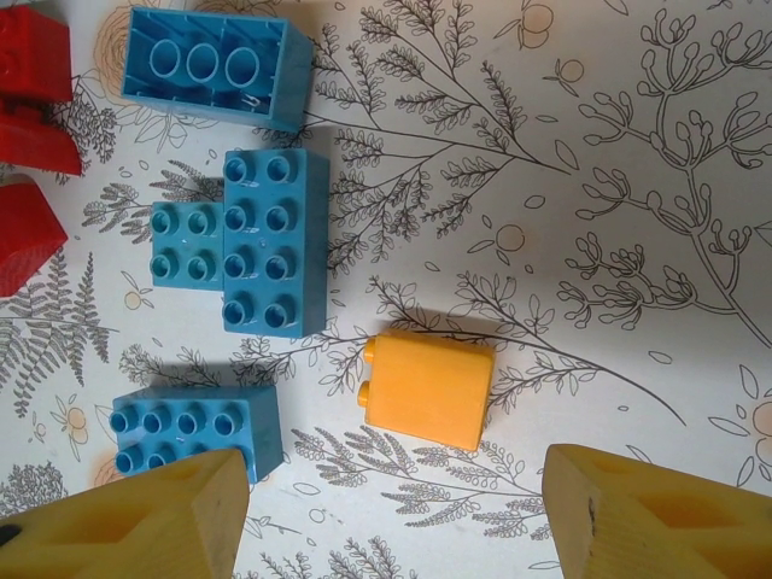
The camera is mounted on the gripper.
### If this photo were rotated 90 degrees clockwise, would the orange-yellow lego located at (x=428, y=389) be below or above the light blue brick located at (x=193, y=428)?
Below

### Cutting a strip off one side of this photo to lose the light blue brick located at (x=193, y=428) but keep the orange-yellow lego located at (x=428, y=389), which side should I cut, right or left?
Left

